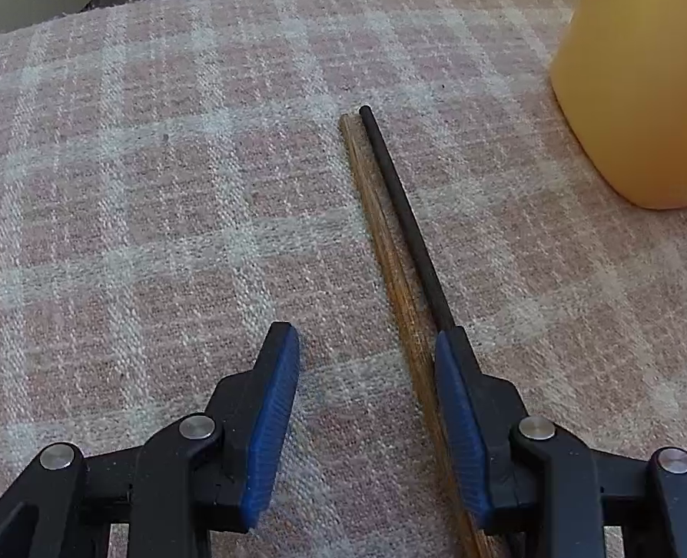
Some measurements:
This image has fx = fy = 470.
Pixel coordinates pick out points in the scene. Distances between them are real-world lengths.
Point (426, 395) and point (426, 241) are four centimetres apart.
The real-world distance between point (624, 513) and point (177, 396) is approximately ten centimetres.
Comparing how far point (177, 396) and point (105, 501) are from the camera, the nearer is point (105, 501).
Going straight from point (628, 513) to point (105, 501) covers nine centimetres.
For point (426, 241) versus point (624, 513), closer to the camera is point (624, 513).
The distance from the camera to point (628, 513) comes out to seven centimetres.
